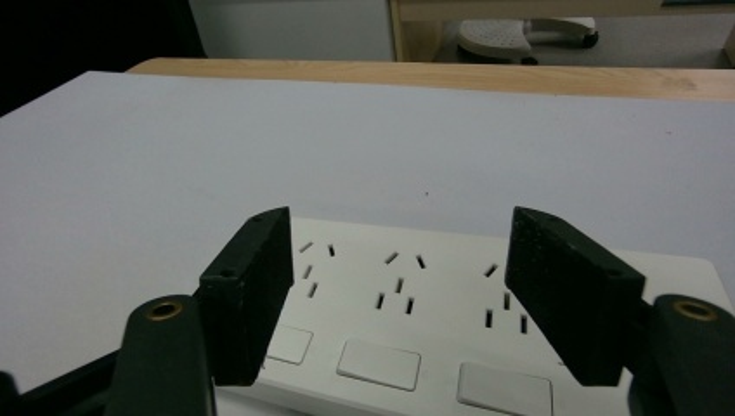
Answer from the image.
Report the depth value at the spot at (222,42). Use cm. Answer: 156 cm.
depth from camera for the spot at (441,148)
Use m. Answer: 0.27 m.
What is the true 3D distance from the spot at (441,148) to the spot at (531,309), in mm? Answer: 188 mm.
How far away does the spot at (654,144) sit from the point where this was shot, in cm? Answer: 24 cm.
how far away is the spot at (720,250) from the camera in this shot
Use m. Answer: 0.18 m.
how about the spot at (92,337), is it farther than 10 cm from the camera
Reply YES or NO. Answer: YES.
